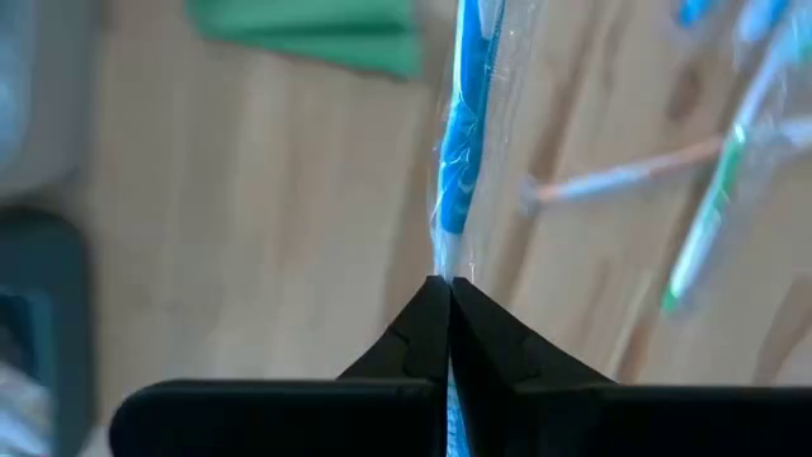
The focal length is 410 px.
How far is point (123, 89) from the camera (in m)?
0.235
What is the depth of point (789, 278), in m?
0.274
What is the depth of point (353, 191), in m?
0.253
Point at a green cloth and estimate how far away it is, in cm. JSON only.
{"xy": [357, 33], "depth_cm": 22.2}
